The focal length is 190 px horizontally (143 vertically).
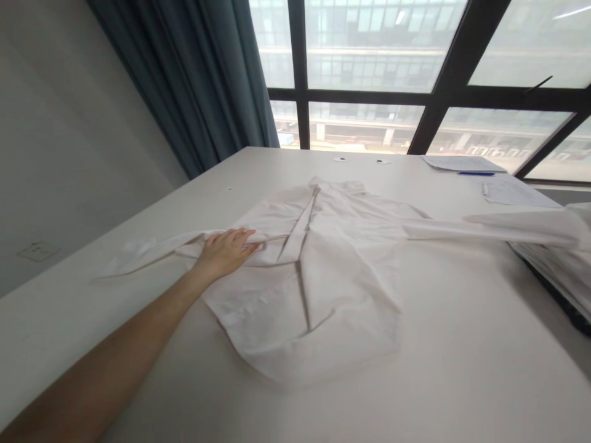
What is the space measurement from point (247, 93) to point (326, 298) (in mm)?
1310

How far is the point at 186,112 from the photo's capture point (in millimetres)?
1175

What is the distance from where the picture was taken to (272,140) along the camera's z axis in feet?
4.128

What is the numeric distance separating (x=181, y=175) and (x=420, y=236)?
4.986 feet

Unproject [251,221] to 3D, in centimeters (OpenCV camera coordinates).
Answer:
(-10.4, 0.2, 50.6)

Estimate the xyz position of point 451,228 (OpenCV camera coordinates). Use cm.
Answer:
(37.0, 2.3, 40.1)

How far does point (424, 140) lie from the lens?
3.725 feet

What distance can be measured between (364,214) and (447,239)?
8.10 inches

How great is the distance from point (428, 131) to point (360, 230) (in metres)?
1.231

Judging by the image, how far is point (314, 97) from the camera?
1115mm

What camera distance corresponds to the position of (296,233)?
1.388ft

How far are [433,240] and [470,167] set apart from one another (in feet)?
2.193

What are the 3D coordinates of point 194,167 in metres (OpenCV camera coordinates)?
(-0.655, -0.479, 1.420)

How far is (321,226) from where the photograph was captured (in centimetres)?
42.2

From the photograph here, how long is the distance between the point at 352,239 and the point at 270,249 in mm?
172

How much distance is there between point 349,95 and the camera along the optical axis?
109.0cm

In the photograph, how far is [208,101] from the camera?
1.129 meters

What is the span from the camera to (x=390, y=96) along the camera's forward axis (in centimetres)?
102.2
